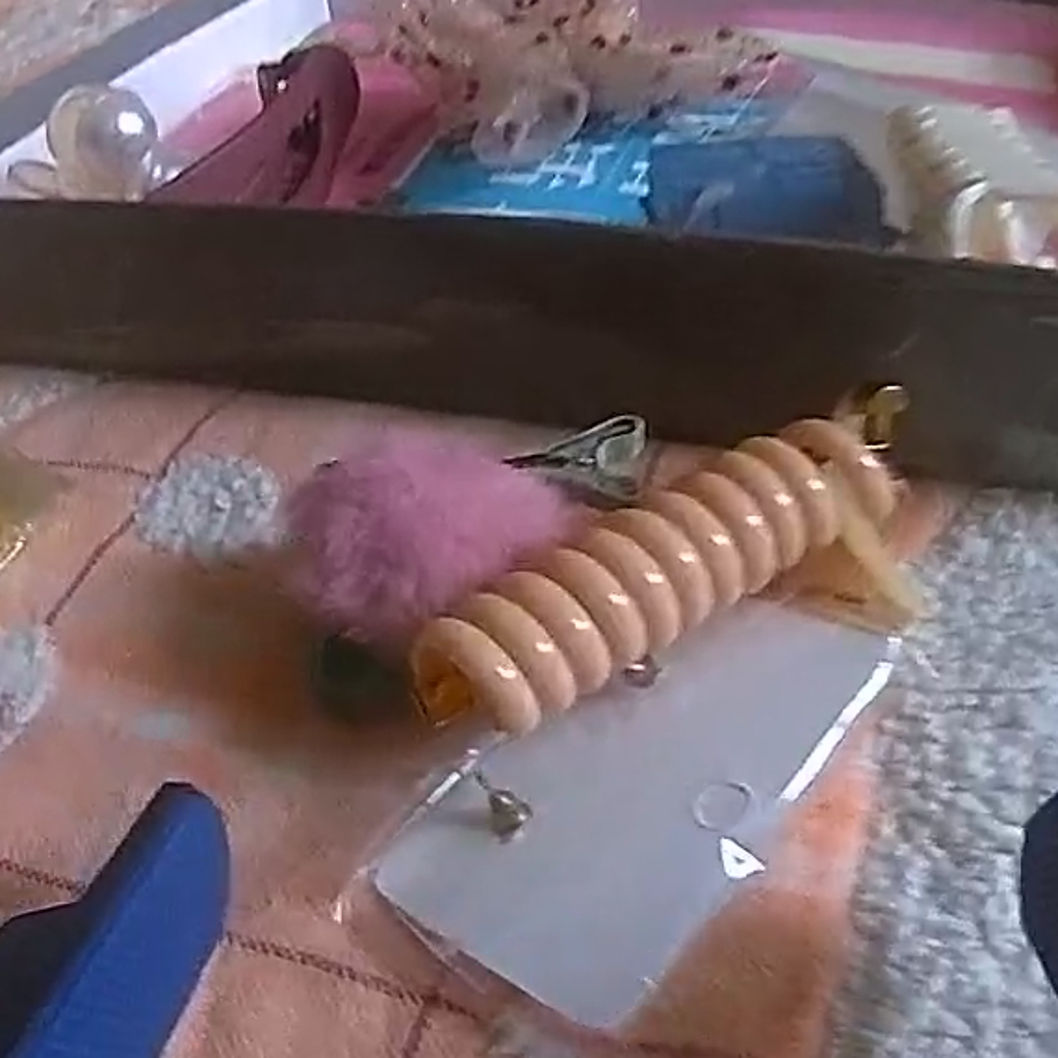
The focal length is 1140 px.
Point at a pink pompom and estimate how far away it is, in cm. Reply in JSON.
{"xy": [396, 529], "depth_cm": 14.0}
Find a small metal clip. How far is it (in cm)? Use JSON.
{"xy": [600, 455], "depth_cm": 15.7}
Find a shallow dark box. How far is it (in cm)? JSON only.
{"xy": [637, 344], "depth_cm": 17.5}
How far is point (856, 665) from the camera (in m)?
0.153
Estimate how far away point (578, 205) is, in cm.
24.4
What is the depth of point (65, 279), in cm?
19.8
